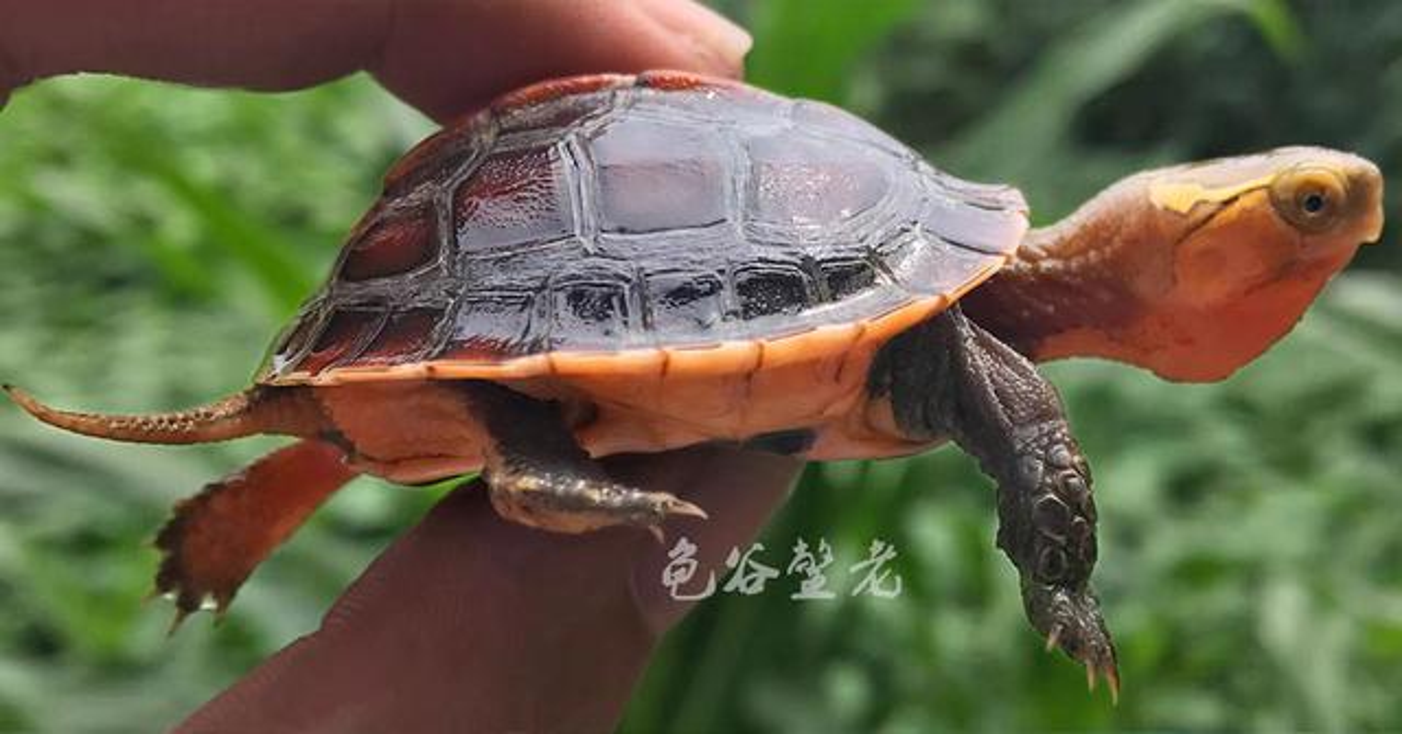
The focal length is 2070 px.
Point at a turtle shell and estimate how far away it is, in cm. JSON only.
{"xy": [640, 237], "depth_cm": 19.5}
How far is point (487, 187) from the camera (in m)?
0.20
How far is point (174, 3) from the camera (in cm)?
23.3
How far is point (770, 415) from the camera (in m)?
0.20
